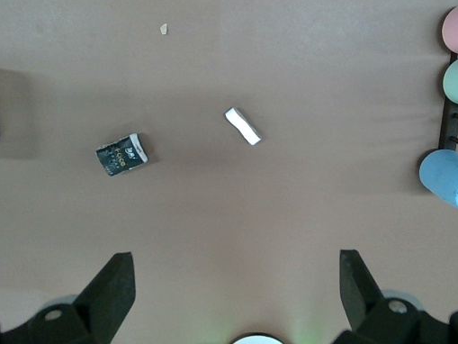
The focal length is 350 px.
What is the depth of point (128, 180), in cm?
63.2
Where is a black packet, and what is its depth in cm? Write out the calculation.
Pixel: (123, 155)
Opposite edges: (101, 163), (141, 147)
Span in the image = √((141 - 101)² + (163 - 147)²) = 43 px
Physical span ≈ 7.6 cm
Distance = focal length × physical span / span in the image = 350 × 7.6 / 43 = 61.9 cm
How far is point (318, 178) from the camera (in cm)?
62.1
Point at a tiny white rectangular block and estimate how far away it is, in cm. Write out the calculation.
Pixel: (233, 114)
Opposite edges: (228, 110), (257, 141)
Span in the image = √((257 - 228)² + (141 - 110)²) = 42 px
Physical span ≈ 7.2 cm
Distance = focal length × physical span / span in the image = 350 × 7.2 / 42 = 60.0 cm
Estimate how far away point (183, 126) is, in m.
0.607
